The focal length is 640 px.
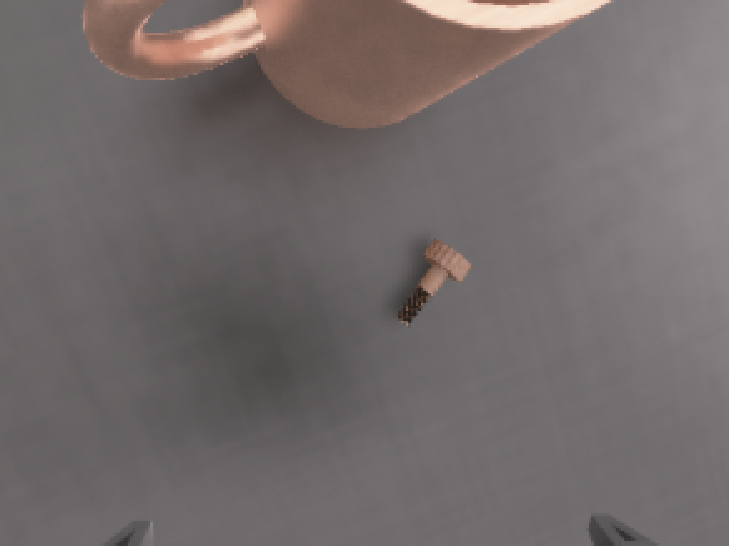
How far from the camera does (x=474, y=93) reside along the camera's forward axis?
0.207 metres

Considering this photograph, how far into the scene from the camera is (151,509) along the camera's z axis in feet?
0.645

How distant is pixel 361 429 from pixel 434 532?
0.156 ft

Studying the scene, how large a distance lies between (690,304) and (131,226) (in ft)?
0.617

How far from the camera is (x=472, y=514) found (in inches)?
8.63

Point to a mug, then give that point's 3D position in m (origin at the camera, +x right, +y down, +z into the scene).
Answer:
(359, 3), at (-0.001, -0.040, 0.103)

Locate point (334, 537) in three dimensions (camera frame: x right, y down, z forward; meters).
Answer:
(-0.010, 0.091, 0.210)

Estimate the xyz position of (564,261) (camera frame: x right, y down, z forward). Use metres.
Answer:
(0.066, -0.003, 0.218)

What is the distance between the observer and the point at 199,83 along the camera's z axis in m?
0.190

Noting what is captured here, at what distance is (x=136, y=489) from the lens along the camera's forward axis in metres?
0.195

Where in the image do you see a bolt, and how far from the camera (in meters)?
(434,276), 0.199 meters

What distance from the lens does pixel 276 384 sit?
20.2 centimetres

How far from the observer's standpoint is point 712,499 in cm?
23.8

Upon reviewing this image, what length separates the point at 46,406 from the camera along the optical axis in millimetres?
188
